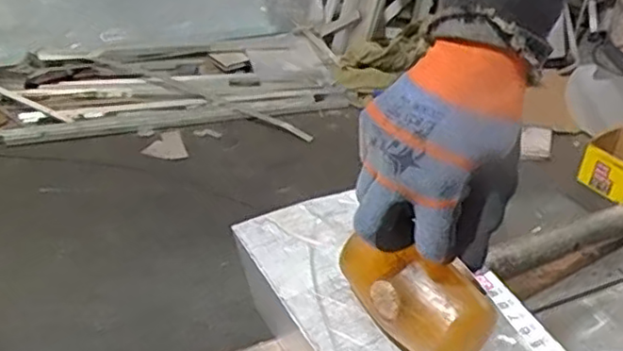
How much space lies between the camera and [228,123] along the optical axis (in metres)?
2.012

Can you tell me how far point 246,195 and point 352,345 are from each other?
1323 millimetres

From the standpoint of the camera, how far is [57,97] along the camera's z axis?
215.5 centimetres

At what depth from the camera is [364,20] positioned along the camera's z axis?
224.3cm

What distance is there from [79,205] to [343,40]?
3.601 ft

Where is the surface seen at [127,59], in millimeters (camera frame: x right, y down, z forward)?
(-640, -402, 2269)

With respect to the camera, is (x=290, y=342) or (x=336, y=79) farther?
(x=336, y=79)

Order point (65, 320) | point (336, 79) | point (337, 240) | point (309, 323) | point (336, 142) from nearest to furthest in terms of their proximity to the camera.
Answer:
1. point (309, 323)
2. point (337, 240)
3. point (65, 320)
4. point (336, 142)
5. point (336, 79)

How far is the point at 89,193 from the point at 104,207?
0.079m

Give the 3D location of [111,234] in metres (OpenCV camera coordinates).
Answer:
(-0.483, 0.142, 1.579)

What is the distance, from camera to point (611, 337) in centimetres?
54.4

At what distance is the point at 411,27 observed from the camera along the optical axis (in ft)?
7.362

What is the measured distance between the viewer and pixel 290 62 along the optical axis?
2253mm

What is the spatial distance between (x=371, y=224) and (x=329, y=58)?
6.236ft

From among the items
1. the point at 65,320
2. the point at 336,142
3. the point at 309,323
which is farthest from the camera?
the point at 336,142

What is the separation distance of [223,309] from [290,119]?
0.800 m

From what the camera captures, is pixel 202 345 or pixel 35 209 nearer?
pixel 202 345

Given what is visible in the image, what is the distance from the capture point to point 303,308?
487 millimetres

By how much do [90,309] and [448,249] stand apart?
1.113 m

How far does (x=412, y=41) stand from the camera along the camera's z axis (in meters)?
2.162

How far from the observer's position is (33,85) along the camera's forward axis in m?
2.236

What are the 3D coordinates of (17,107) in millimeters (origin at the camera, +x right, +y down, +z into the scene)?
(-963, -224, 2128)

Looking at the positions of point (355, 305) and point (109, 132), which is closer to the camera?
point (355, 305)
